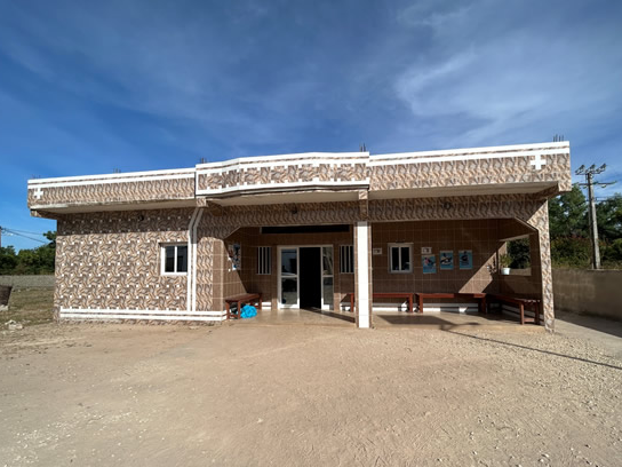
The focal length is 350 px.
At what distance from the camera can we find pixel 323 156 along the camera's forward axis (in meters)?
8.10

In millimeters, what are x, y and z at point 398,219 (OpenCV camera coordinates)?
(2171, -354, 8551)

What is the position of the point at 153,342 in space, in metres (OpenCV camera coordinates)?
(-3.39, 2.36, 7.58)

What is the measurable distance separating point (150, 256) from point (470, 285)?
946 centimetres

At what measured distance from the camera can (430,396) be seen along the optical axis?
4260mm

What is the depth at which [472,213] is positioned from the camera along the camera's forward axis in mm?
8250

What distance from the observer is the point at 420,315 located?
998 centimetres

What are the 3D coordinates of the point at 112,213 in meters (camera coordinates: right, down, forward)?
(-5.77, -0.58, 10.25)

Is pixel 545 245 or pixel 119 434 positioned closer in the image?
pixel 119 434

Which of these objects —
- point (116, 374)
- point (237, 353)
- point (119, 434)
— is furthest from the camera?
point (237, 353)

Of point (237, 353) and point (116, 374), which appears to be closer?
point (116, 374)

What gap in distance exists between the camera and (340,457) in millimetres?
2986

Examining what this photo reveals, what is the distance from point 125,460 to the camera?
9.80ft

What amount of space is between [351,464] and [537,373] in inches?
147

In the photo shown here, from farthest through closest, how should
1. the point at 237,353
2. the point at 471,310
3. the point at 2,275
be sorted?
the point at 2,275 > the point at 471,310 > the point at 237,353

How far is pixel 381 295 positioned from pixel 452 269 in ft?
7.83

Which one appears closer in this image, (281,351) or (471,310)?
(281,351)

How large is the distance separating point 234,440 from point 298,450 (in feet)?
2.14

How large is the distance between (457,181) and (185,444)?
7.00 meters

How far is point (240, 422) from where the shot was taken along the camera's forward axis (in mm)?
3684

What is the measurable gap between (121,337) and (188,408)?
16.7ft

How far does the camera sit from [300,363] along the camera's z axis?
5814 millimetres

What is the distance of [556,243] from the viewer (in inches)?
764
